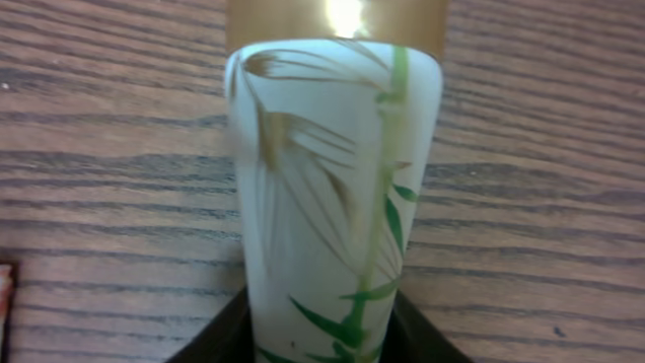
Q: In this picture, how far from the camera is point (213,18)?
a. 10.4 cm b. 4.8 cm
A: a
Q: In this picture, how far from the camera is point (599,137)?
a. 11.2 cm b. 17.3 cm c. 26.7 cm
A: a
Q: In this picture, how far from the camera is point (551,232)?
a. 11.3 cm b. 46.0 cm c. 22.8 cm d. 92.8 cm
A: a
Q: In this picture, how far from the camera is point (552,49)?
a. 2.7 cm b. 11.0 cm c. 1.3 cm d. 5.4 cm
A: b
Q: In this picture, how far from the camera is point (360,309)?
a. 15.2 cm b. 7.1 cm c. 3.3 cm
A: b
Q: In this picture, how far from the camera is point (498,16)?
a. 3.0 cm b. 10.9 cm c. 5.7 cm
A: b
